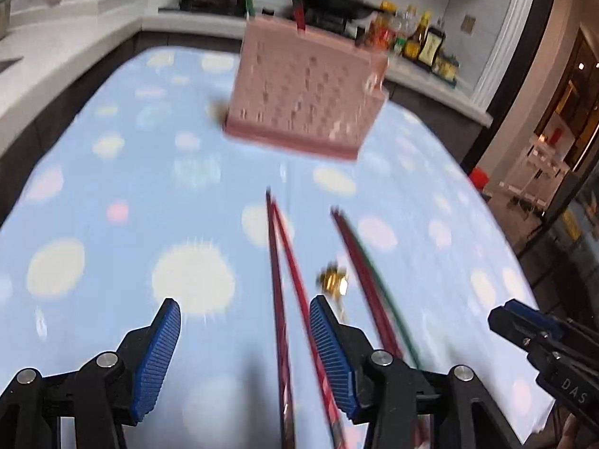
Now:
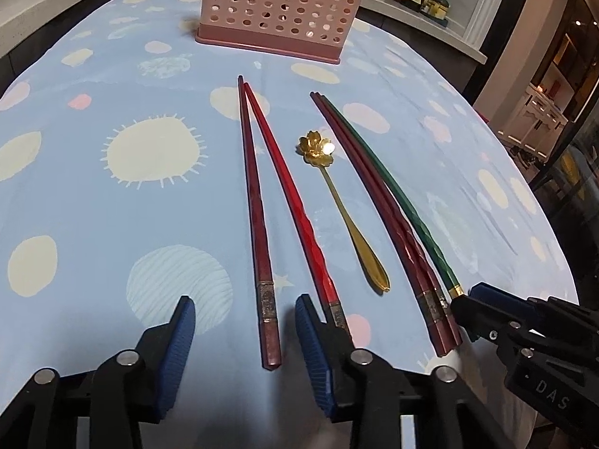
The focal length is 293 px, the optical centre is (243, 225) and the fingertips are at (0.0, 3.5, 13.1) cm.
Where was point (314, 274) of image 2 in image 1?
[323, 401]
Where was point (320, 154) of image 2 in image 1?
[337, 289]
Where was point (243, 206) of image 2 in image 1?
[272, 346]
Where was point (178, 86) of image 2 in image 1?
[210, 199]
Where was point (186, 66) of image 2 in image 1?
[217, 173]
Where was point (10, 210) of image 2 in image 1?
[63, 330]
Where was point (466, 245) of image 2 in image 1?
[450, 358]
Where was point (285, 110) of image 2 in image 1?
[307, 235]
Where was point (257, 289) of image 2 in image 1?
[281, 416]
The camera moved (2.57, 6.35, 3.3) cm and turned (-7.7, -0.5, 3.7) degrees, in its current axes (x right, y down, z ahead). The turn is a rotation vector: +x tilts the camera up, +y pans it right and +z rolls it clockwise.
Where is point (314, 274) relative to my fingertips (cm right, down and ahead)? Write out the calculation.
Same point in image 1: (323, 401)
Lens distortion: too large to triangulate
Depth by eye ≈ 14.3 cm
Right of the camera ≈ 3.6 cm
Down from the camera ≈ 2.5 cm
Offset = (right, down, depth) - fingertips = (3.6, 2.5, 14.3) - (0.0, 3.5, 13.1) = (3.6, -1.0, 1.2) cm
Between the fingers? maybe
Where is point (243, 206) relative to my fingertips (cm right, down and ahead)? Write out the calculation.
Same point in image 1: (272, 346)
Lens distortion: too large to triangulate
Depth by eye ≈ 16.1 cm
Right of the camera = (x - centre x) × depth / focal length = (243 - 243) × 16.1 / 293 = 0.0 cm
Down from the camera = (y - centre y) × depth / focal length = (206 - 225) × 16.1 / 293 = -1.0 cm
Offset = (right, down, depth) - fingertips = (0.0, -1.0, 16.1) - (0.0, 3.5, 13.1) = (0.0, -4.5, 3.0) cm
Between the fingers? no
